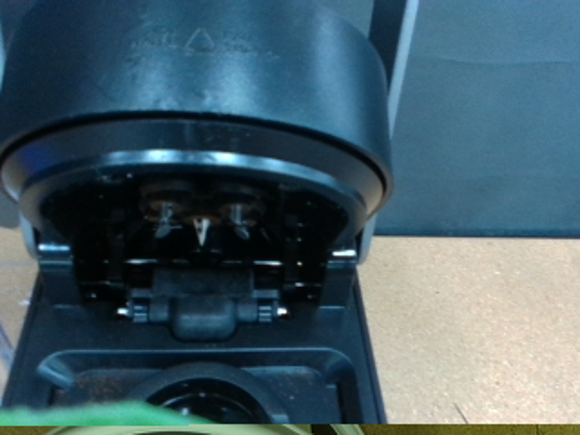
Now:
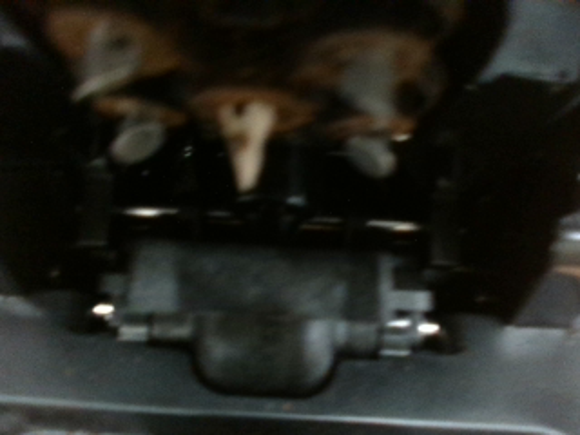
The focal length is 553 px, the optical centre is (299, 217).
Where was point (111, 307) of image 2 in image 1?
[126, 308]
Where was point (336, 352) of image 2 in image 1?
[237, 320]
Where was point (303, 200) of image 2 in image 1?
[220, 251]
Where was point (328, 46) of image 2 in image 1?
[225, 205]
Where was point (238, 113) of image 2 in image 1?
[199, 221]
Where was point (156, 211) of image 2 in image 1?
[144, 260]
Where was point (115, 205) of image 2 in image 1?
[124, 258]
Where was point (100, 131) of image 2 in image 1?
[122, 223]
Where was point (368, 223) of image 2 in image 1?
[254, 262]
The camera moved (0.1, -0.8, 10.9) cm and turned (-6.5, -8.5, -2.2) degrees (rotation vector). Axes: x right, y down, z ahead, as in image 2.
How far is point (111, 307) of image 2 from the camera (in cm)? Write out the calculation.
In image 1: (126, 308)
Lens distortion: small
Without the rotation = (126, 308) rotated by (6.5, 8.5, 2.2) degrees = (212, 238)
Shift in x = 212 − 111 = 101 px
Pixels from centre = 212 − 299 = -87 px
Depth = (focal length × move right − pixels from centre × move ahead) ÷ shift = (553 × 0.1 − (-87) × 10.9) ÷ 101 = (55.3 − (-948.3)) ÷ 101 = 1003.6 ÷ 101 = 9.9 cm
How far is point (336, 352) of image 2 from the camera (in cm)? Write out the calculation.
In image 1: (237, 320)
Lens distortion: small
Without the rotation = (237, 320) rotated by (6.5, 8.5, 2.2) degrees = (317, 255)
Shift in y = 255 − 352 = -97 px
Pixels from centre = 255 − 217 = 38 px
Depth = (focal length × move down − pixels from centre × move ahead) ÷ shift = (553 × (-0.8) − 38 × 10.9) ÷ (-97) = (-442.4 − 414.2) ÷ (-97) = -856.6 ÷ (-97) = 8.8 cm
